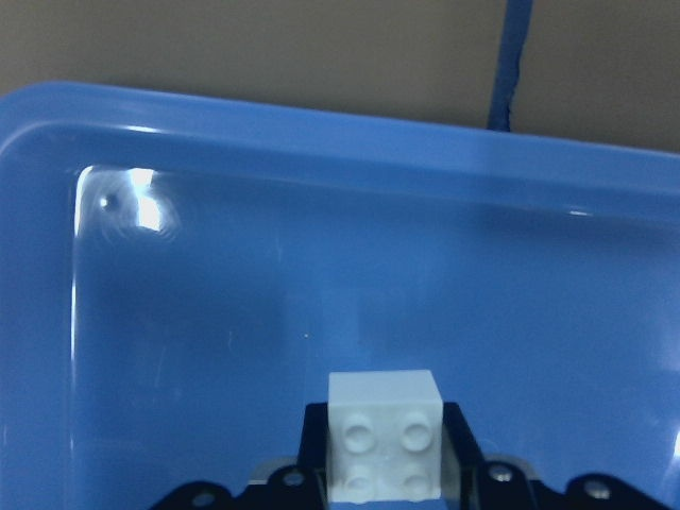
Next, the distance between the surface at 333,159 and the surface at 423,63.
A. 3 centimetres
B. 6 centimetres
C. 2 centimetres
B
Next, the distance between the surface at 549,459 and the surface at 27,81.
A. 13 centimetres
B. 6 centimetres
C. 26 centimetres
D. 51 centimetres
C
Next, the distance between the surface at 415,103 and the surface at 440,182.
A. 2 centimetres
B. 3 centimetres
B
Work out how far the surface at 333,159 is from the camera's viewpoint.
A. 7 centimetres
B. 4 centimetres
C. 16 centimetres
D. 10 centimetres
C
